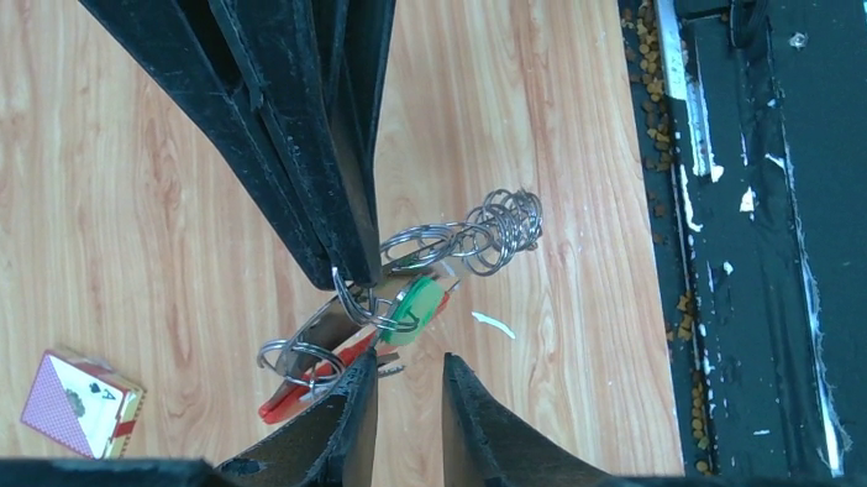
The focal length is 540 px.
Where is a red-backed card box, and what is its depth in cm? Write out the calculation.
Position in the image: (83, 402)
Edges: (67, 447), (98, 362)
Span in the image = √((98 − 67)² + (447 − 362)²) = 90 px
Actual span ≈ 7.1 cm
Depth = focal length × actual span / span in the image = 540 × 7.1 / 90 = 42.6 cm
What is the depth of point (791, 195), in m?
0.33
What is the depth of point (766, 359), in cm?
33.3
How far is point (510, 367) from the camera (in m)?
0.37
